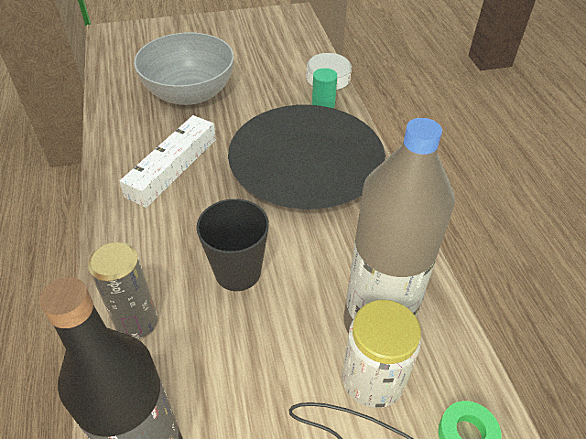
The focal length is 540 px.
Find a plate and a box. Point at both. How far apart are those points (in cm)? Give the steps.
Plate: pixel (305, 156), depth ≈ 89.7 cm
Box: pixel (168, 161), depth ≈ 83.7 cm
Difference in the image plane ≈ 21.4 cm
Depth difference = 89.7 - 83.7 = 6.0 cm
Distance = √(difference in the image plane² + depth difference²) = √(21.4² + 6.0²) = 22.2 cm
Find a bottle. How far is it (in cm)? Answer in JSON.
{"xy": [105, 371], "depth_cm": 40.5}
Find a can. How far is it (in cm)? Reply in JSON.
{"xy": [330, 63], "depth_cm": 102.8}
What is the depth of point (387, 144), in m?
2.095
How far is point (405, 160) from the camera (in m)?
0.478
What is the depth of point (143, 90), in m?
1.024
